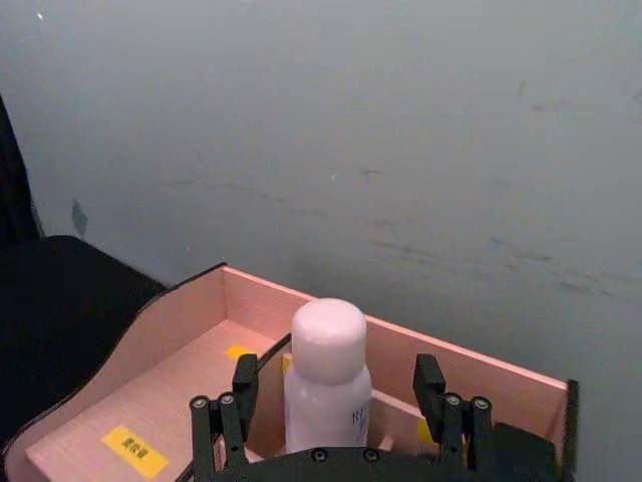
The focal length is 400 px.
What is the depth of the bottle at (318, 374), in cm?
19.8
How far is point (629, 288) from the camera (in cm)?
24.3
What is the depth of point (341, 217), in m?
0.361
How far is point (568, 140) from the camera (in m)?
0.238
